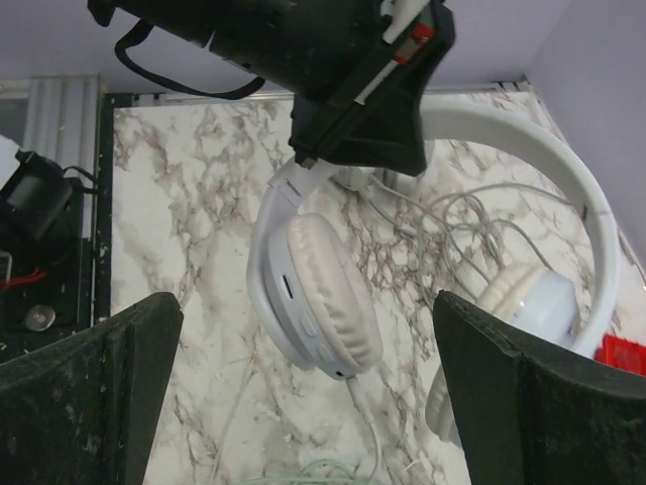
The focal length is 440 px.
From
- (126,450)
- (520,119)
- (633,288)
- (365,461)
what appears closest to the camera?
(126,450)

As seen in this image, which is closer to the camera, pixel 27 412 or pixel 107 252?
pixel 27 412

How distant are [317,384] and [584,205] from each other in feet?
1.176

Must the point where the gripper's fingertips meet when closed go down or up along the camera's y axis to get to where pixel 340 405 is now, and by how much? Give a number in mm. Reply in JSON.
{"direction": "down", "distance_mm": 160}

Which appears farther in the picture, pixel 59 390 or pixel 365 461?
pixel 365 461

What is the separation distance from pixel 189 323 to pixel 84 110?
1.192 feet

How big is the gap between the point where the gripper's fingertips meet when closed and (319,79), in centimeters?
10.9

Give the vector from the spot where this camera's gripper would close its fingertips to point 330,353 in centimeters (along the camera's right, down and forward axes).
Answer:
(1.0, 3.4, 6.4)

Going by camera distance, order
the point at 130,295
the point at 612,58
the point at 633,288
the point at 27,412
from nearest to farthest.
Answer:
the point at 27,412, the point at 130,295, the point at 633,288, the point at 612,58

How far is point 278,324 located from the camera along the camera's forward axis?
22.2 cm

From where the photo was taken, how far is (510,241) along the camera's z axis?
62.1 cm

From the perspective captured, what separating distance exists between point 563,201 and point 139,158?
627 mm

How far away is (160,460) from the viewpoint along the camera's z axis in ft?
1.414

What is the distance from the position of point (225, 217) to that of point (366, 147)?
347mm

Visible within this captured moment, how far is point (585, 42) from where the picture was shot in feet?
2.280

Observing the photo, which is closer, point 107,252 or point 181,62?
point 107,252

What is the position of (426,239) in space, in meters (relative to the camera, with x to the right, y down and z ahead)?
(0.142, -0.003, 0.601)

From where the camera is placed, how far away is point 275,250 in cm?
22.8

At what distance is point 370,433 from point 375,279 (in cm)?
18.4

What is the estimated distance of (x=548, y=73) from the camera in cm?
77.5

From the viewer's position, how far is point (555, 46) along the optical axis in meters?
0.755

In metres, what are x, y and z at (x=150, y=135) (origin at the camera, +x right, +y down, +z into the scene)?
(-0.245, -0.152, 0.622)

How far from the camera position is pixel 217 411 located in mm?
460

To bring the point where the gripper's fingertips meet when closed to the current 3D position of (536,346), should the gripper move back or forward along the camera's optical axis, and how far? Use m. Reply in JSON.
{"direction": "back", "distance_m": 0.056}

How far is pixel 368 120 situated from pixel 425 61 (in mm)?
53

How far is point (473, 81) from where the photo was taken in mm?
823

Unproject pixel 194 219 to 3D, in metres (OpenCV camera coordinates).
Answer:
(-0.167, -0.029, 0.566)
